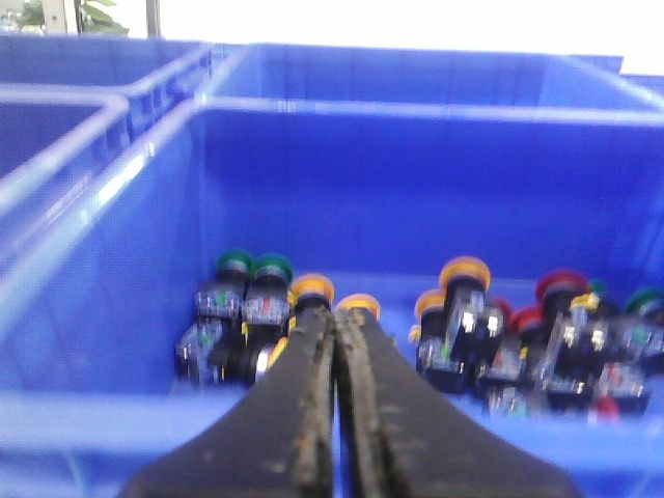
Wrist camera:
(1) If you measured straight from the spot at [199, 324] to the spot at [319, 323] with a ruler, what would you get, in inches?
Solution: 10.7 in
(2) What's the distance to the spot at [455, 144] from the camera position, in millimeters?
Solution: 410 mm
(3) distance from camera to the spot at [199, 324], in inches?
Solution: 14.4 in
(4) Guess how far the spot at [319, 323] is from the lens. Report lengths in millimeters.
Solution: 114 mm
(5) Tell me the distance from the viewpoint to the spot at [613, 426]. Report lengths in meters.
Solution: 0.144 m
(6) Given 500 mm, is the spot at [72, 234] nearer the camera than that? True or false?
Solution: true
